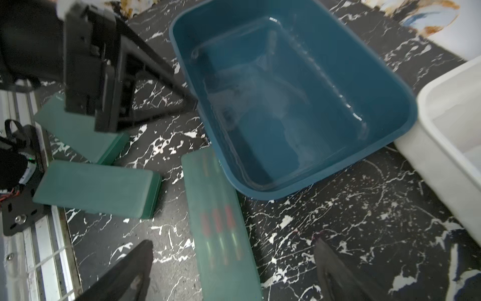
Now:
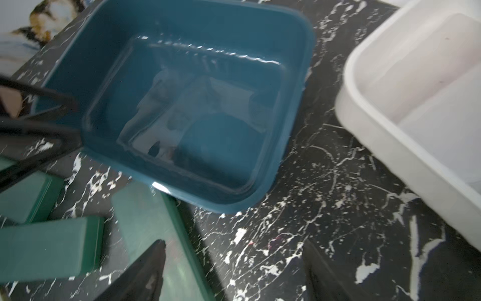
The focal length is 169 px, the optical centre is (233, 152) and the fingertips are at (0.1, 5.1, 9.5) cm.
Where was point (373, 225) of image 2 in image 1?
[415, 243]
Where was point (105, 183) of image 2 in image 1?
[166, 148]
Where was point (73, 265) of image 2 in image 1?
[134, 208]
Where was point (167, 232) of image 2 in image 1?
[226, 201]
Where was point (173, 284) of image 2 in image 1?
[225, 247]
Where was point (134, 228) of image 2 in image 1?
[197, 189]
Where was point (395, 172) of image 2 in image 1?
[445, 201]
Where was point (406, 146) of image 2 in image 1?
[472, 177]
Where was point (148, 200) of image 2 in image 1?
[212, 168]
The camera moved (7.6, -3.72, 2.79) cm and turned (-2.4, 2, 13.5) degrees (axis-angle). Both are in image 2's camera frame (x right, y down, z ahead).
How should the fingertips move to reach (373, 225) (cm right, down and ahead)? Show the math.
Same point in image 1: (415, 243)
Lens distortion: small
With the camera's turn undone = (415, 243) rotated by (2.4, -2, -13.5) degrees = (414, 189)
Parallax in x = 414 - 373 = 41 px
Pixels from centre = 414 - 233 = 181 px
Depth = (focal length * move right - pixels from centre * move ahead) / parallax = (169 * 7.6 - 181 * 2.79) / 41 = (1284.4 - 504.99) / 41 = 779.41 / 41 = 19.0 cm
Right of the camera: about 15.9 cm
Down from the camera: about 7.7 cm
From the fingertips = (right, down, depth) - fingertips = (15.9, 7.7, 19.0) - (0.1, 5.1, 9.5) = (15.8, 2.6, 9.5) cm
Would the fingertips close on that exact spot? no
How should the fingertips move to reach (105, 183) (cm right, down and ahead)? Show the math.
Same point in image 1: (166, 148)
Lens distortion: small
With the camera's turn undone = (166, 148) rotated by (2.4, -2, -13.5) degrees = (159, 158)
Parallax in x = 159 - 105 = 54 px
Pixels from centre = 159 - 233 = -74 px
Depth = (focal length * move right - pixels from centre * move ahead) / parallax = (169 * 7.6 - (-74) * 2.79) / 54 = (1284.4 - (-206.46)) / 54 = 1490.86 / 54 = 27.6 cm
Right of the camera: about -21.0 cm
Down from the camera: about 4.8 cm
From the fingertips = (right, down, depth) - fingertips = (-21.0, 4.8, 27.6) - (0.1, 5.1, 9.5) = (-21.1, -0.3, 18.1) cm
Would the fingertips close on that exact spot? no
